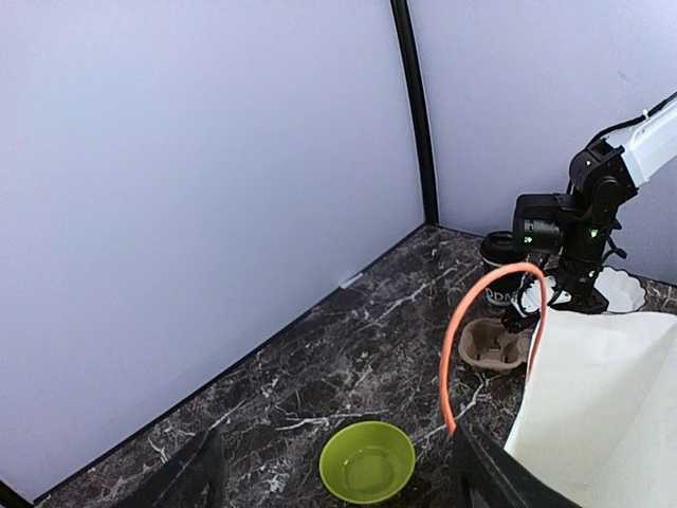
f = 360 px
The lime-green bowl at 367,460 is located 38.0 cm from the end effector's fingertips.
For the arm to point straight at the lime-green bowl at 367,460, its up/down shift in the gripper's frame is 31.7 cm down.
